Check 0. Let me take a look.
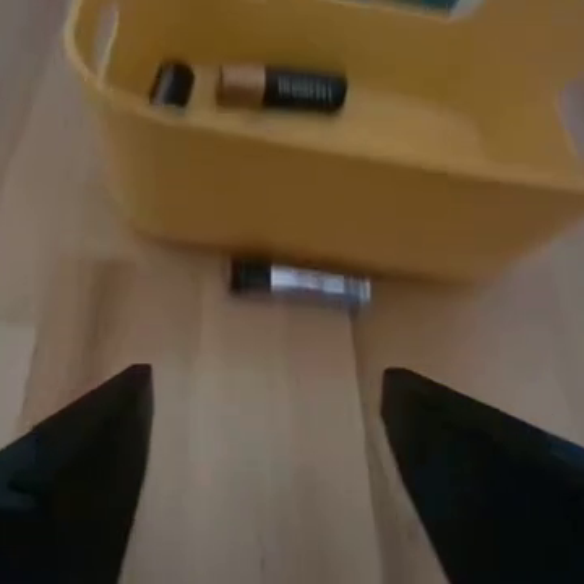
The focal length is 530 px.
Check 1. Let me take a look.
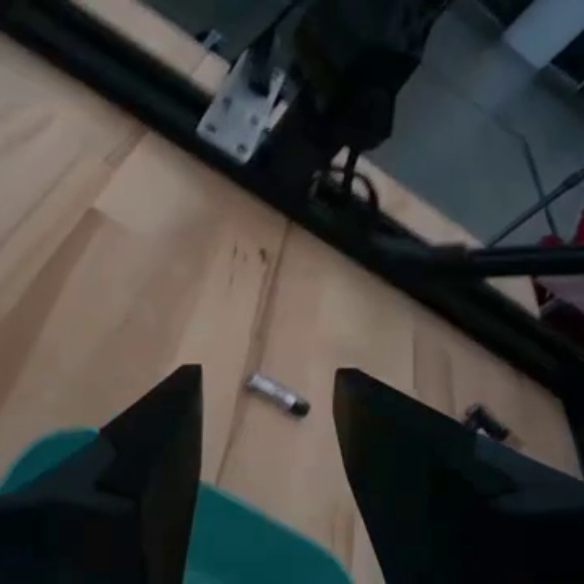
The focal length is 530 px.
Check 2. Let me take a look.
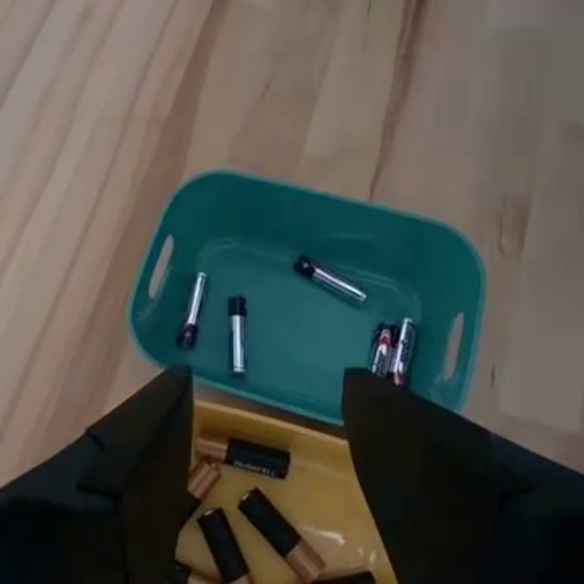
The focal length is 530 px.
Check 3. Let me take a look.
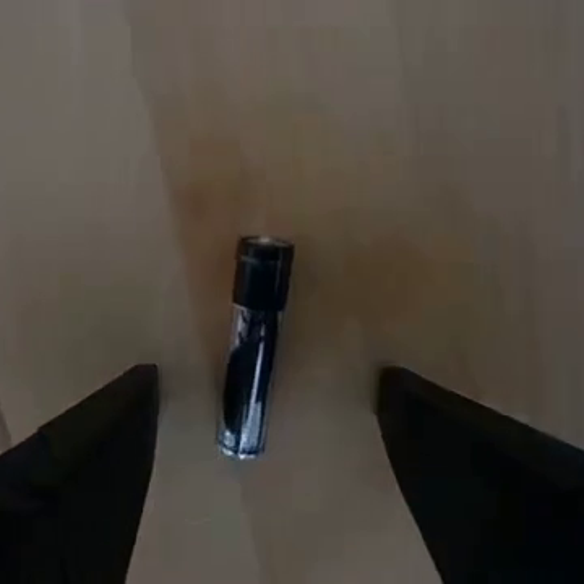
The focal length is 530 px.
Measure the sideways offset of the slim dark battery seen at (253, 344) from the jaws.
left 0.3cm
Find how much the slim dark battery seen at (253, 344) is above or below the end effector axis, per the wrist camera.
up 1.2cm
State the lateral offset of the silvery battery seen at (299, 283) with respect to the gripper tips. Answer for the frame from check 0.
right 1.5cm
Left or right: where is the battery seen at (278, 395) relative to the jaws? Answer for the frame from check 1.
right
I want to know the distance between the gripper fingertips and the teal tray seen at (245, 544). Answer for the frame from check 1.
15.3cm
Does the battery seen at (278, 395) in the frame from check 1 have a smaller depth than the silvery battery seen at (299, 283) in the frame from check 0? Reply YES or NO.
NO
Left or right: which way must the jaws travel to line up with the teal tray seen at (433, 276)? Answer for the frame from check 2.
right
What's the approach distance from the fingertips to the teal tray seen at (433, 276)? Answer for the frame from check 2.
16.2cm
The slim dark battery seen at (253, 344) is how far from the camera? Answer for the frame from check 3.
10.1cm
